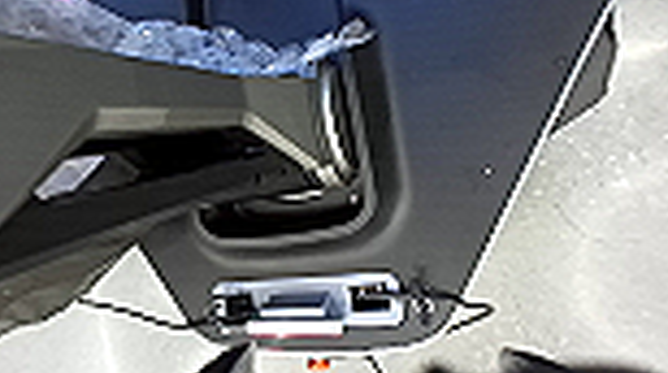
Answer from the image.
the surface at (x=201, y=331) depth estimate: 46.8 centimeters
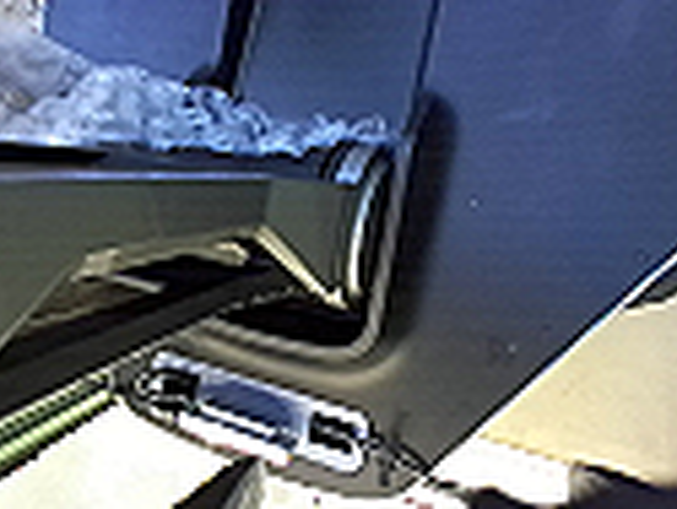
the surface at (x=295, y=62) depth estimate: 45.5 centimeters
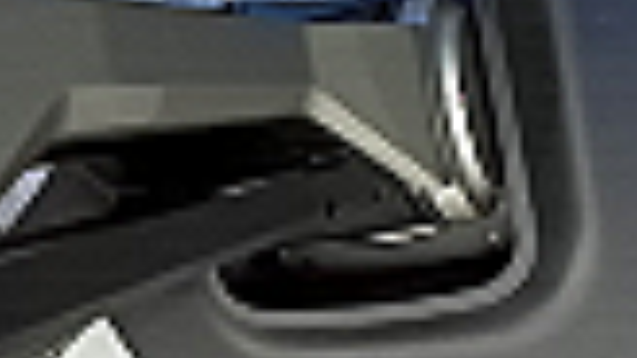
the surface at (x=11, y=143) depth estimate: 15.6 centimeters
